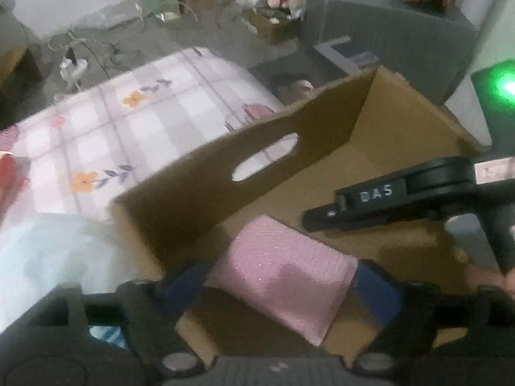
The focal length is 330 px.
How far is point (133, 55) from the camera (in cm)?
125.6
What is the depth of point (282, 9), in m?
1.347
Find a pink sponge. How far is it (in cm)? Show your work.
Location: (293, 278)
Edge pixels: (229, 248), (340, 304)
Size in the image = √((340 - 229)² + (304 - 248)²) = 124 px
Actual size ≈ 10.8 cm
Depth = focal length × actual size / size in the image = 330 × 10.8 / 124 = 28.7 cm
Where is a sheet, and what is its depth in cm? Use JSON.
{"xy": [82, 151], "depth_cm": 36.7}
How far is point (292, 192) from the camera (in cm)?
35.7
